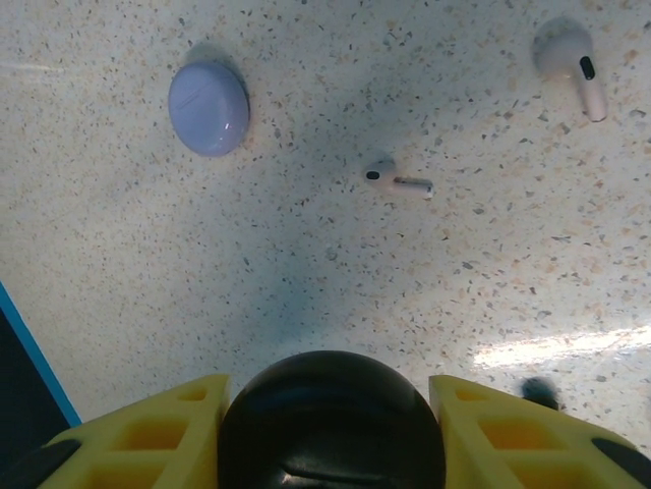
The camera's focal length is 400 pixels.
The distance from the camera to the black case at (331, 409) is seventy-four millimetres.
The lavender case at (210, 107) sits two hundred four millimetres from the camera.
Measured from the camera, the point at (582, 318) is one hundred sixty-seven millimetres away.
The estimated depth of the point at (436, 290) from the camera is one hundred ninety-seven millimetres.
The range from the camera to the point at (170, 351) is three hundred thirty-six millimetres.
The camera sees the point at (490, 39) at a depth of one hundred fifty-one millimetres.
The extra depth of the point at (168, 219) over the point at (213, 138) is sixty-nine millimetres.
